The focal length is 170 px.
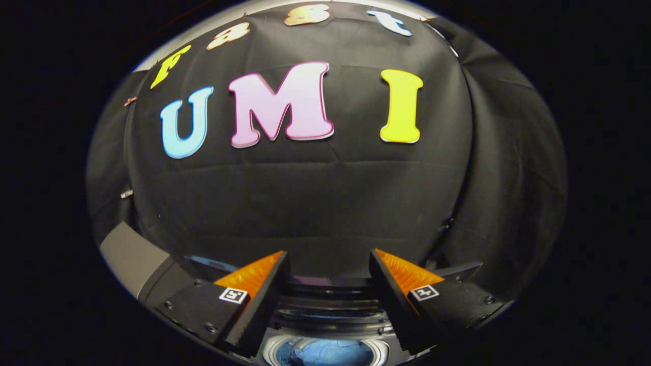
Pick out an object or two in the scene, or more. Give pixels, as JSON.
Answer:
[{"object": "blue clothes", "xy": [326, 352]}, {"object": "washing machine", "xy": [326, 326]}]

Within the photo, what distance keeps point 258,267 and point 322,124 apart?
51.0cm

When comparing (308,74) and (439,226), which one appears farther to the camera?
(439,226)

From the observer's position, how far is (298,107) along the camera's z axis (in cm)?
48.1

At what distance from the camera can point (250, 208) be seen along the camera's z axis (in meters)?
0.612

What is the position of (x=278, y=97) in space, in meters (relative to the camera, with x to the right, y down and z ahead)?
(-0.172, -0.356, 0.463)

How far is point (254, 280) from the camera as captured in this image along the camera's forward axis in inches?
3.46

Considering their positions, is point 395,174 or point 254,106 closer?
point 254,106

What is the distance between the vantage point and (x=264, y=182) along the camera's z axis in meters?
0.576

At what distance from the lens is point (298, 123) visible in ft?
1.647

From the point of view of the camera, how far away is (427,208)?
0.655m

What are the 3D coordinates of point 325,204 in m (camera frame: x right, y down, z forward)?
(-0.014, 0.062, 0.615)

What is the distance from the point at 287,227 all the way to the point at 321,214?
156mm

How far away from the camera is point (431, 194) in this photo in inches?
24.93

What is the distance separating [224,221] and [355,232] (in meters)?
0.579

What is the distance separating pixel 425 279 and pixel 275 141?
0.567 metres

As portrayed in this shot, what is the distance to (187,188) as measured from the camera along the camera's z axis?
555 mm
